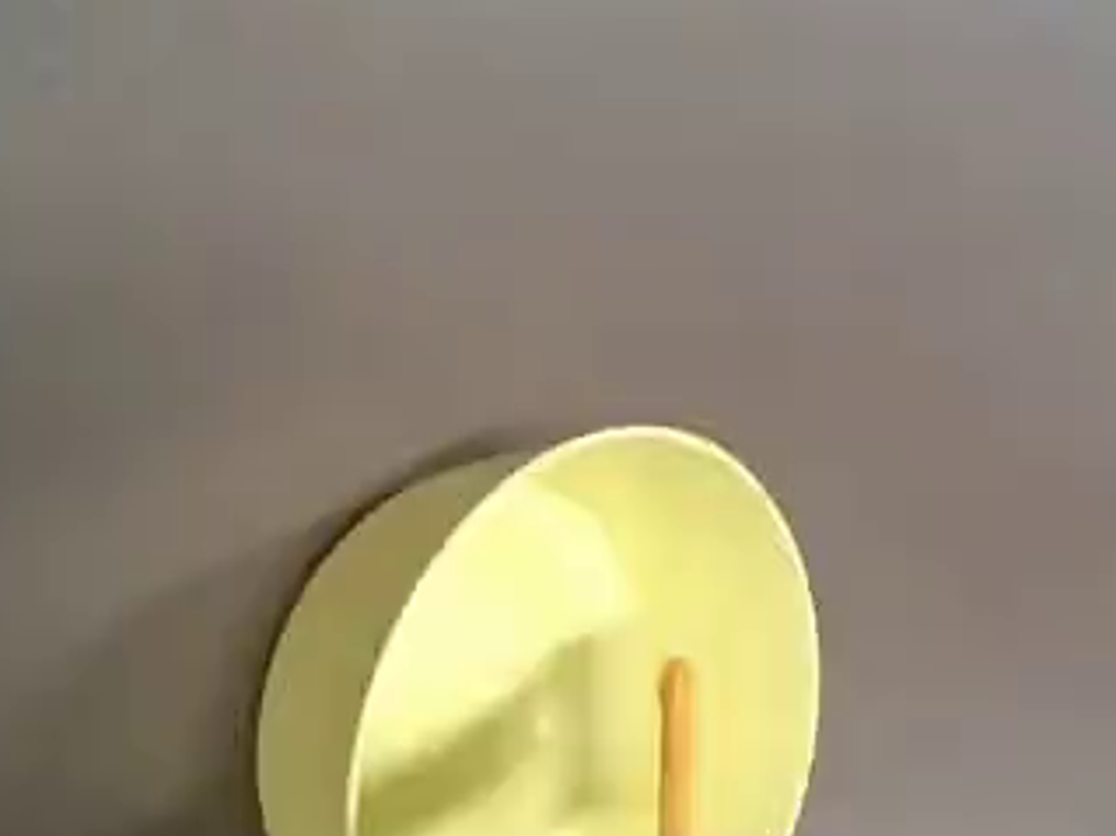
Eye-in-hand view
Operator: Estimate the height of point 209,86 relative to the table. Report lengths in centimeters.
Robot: 0.0cm
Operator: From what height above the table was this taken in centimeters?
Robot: 20.8cm
